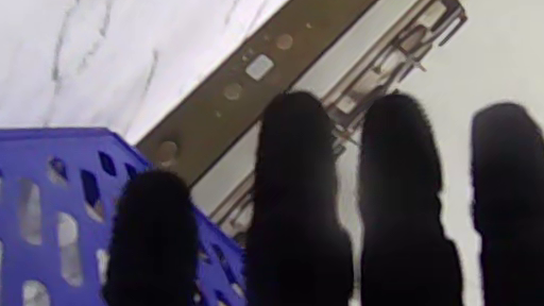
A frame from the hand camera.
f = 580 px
Q: Find the distance between point (x=468, y=11) and the camera. I need it in centimetres. Tell me briefly.
A: That's 57 cm.
Q: Which would the camera see as farther away: point (x=106, y=69) or point (x=441, y=106)? Tell me briefly.
A: point (x=441, y=106)
Q: How far from the camera would you say point (x=174, y=145) is (centimetres)? Tell me briefly.
A: Around 53 cm.
